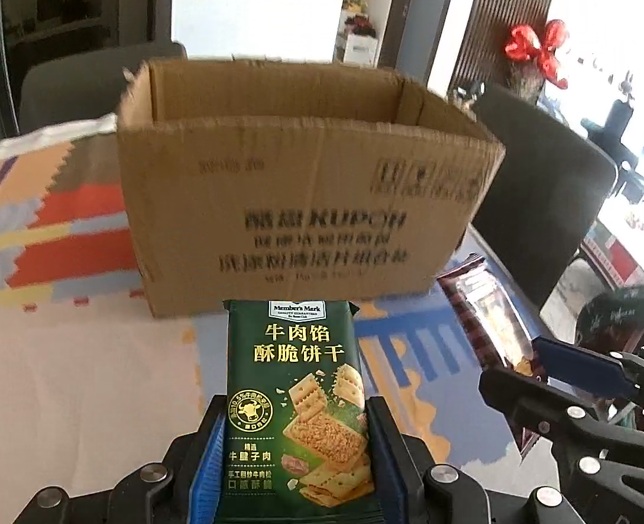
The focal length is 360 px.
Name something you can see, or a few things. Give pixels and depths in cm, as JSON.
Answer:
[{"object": "KUPOH box", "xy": [303, 196], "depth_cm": 20.1}]

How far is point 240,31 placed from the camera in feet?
3.603

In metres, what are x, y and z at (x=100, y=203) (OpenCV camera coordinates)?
(-0.235, -0.070, 0.338)

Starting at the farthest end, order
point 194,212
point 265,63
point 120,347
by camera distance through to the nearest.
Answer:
point 265,63, point 120,347, point 194,212

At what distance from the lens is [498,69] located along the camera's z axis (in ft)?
7.077

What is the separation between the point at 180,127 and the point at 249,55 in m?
1.256

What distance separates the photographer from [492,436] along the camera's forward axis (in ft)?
0.724

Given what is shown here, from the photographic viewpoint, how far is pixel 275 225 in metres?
0.211

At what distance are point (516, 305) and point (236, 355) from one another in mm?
311

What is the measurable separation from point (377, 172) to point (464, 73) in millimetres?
2548

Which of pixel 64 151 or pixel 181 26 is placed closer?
pixel 64 151

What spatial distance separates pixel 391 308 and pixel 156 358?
0.611 ft

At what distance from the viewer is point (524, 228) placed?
0.653 meters

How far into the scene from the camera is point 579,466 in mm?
73

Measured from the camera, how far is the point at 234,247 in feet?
0.704

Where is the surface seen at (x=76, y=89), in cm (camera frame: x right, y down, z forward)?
(-47.2, -36.8, 54.5)

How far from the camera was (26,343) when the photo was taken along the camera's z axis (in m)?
0.205

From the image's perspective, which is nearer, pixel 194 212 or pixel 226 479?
pixel 226 479
